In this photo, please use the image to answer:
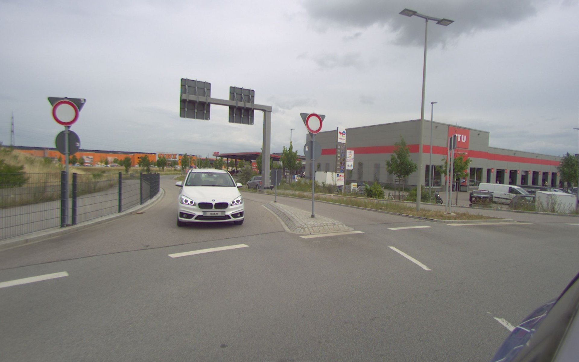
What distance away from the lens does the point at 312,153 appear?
188 ft

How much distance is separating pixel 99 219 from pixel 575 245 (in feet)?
38.3

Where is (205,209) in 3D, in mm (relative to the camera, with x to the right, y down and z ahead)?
(-1950, 752, 7298)

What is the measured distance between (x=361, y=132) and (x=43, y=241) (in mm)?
44573

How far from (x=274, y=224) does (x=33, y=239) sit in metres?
5.33

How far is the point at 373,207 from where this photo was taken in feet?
44.1

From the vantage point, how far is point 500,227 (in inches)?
354

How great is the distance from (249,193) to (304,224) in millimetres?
16342

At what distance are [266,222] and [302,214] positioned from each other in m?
1.22

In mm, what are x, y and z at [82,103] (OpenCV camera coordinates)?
(-4920, -1716, 7245)

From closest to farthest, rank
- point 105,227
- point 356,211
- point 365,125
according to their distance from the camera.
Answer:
point 105,227 → point 356,211 → point 365,125

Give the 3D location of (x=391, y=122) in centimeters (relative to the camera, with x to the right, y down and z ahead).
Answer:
(1476, -738, 4172)

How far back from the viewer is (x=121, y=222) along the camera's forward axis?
26.5 ft

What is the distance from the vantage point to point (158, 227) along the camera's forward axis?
7.49 meters

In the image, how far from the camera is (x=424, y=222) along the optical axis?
9.52 meters

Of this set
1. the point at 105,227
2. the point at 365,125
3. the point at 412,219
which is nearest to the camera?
the point at 105,227

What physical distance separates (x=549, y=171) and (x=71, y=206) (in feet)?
269

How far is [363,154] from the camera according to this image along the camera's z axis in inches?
1818

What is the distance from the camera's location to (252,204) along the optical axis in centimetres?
1398

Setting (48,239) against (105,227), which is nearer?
(48,239)

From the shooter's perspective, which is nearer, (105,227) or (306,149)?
(105,227)

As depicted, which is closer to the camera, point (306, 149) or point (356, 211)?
point (356, 211)

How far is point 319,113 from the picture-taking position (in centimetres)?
900
